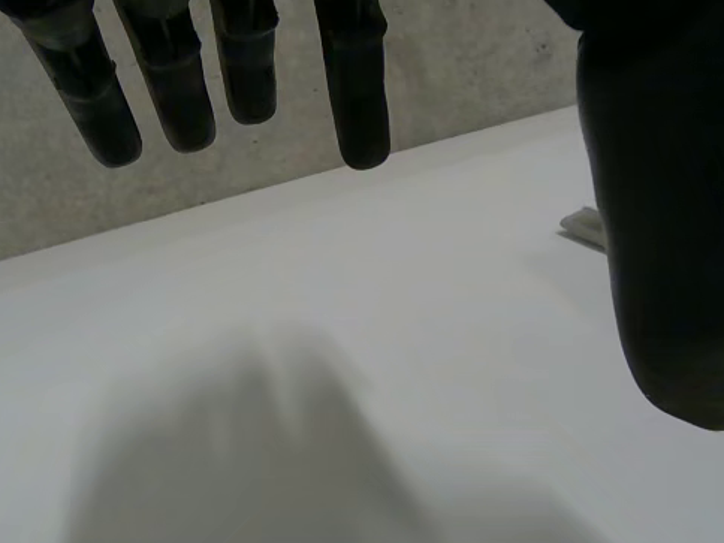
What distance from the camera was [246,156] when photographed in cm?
63.5

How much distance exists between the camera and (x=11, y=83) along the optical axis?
0.547 metres

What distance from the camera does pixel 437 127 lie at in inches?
27.53

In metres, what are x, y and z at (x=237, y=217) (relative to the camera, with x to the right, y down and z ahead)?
(-0.112, -0.048, 0.528)

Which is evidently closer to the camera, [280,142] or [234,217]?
[234,217]

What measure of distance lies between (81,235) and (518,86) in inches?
20.70

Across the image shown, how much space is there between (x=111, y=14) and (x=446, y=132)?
1.227 feet

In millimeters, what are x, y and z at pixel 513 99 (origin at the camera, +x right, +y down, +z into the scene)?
(184, -209, 723)

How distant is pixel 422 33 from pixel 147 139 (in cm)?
32.0

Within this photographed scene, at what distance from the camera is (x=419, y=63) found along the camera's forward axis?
0.672 m

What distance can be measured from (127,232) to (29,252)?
4.26 inches

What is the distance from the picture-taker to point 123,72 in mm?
574

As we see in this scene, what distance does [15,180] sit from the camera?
569 mm

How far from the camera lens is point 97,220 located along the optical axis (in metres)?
0.602

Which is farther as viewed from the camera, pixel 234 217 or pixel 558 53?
pixel 558 53

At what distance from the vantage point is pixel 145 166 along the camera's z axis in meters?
0.604
